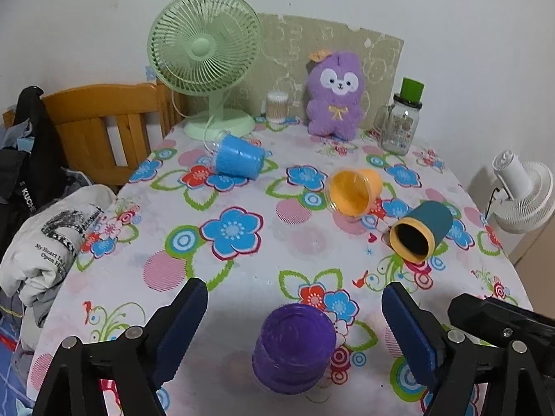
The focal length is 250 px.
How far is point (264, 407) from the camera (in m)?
0.17
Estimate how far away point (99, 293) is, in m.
0.23
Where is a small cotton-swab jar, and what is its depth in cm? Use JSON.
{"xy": [277, 106], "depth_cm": 59.4}
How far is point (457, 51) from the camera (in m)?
0.49
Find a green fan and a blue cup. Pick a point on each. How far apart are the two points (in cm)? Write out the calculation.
Green fan: at (205, 54), depth ≈ 35.8 cm
Blue cup: at (237, 161), depth ≈ 38.9 cm
Difference in the image plane ≈ 20.4 cm
Depth difference = 38.9 - 35.8 = 3.1 cm
Distance = √(difference in the image plane² + depth difference²) = √(20.4² + 3.1²) = 20.6 cm
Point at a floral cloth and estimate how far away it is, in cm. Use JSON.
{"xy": [233, 230], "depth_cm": 33.1}
